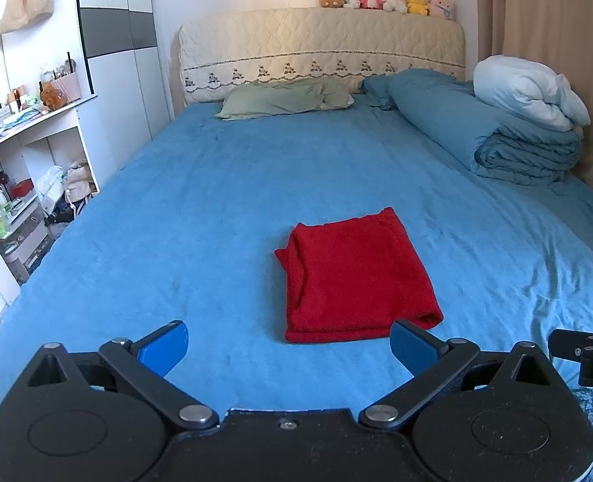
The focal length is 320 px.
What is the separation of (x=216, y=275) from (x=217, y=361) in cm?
17.1

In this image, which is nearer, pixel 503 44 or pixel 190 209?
pixel 190 209

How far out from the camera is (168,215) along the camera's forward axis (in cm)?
67.8

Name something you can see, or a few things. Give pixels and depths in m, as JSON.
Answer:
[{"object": "blue bedsheet", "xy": [192, 211], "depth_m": 0.687}, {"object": "red garment", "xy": [356, 278], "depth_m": 0.468}, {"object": "rolled blue duvet", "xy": [491, 136], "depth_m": 0.719}, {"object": "green pillow", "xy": [284, 99], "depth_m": 1.379}]

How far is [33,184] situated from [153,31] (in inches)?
47.23

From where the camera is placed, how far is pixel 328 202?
26.95 inches

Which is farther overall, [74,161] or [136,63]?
[136,63]

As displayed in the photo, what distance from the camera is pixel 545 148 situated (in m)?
0.722

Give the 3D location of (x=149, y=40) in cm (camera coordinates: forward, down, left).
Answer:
(141.7, -120.0, 86.0)

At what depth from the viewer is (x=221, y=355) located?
37.5 centimetres

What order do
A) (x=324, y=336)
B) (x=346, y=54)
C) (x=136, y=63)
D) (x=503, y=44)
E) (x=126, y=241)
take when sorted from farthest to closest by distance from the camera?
(x=346, y=54) > (x=136, y=63) > (x=503, y=44) > (x=126, y=241) > (x=324, y=336)

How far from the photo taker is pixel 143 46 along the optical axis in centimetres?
135.8

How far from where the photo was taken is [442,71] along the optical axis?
1.556 m

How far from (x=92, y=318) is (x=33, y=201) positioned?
939mm

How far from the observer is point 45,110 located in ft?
2.480

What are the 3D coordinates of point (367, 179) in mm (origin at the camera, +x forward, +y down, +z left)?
(774, -157, -182)

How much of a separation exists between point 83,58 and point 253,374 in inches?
50.61

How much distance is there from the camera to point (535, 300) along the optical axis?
1.325 feet
